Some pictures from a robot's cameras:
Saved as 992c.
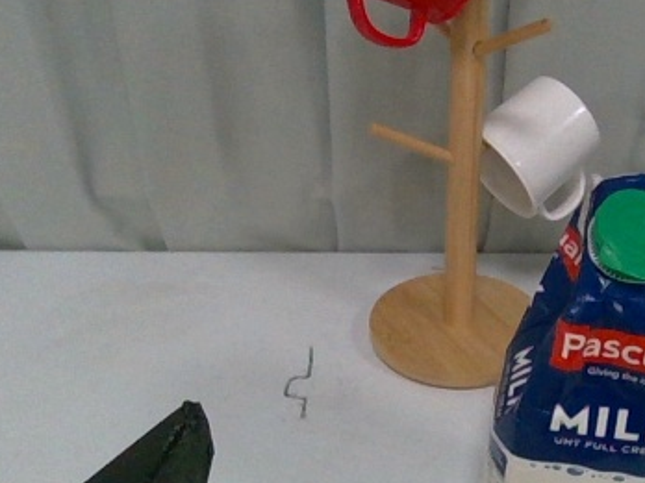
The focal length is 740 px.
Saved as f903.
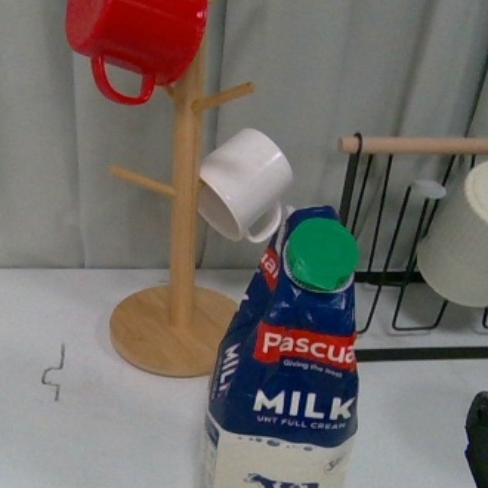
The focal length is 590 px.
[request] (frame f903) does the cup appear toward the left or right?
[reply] left
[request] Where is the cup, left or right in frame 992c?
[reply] right
